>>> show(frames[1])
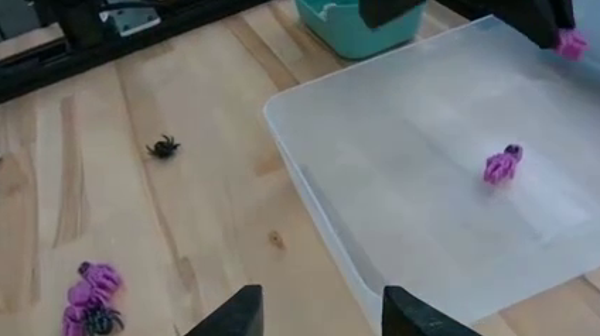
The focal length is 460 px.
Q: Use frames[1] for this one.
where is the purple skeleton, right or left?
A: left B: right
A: B
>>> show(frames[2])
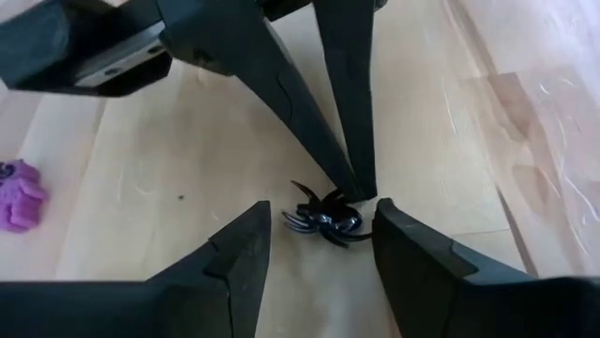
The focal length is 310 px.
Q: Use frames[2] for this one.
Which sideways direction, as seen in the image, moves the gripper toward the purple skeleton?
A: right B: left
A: B
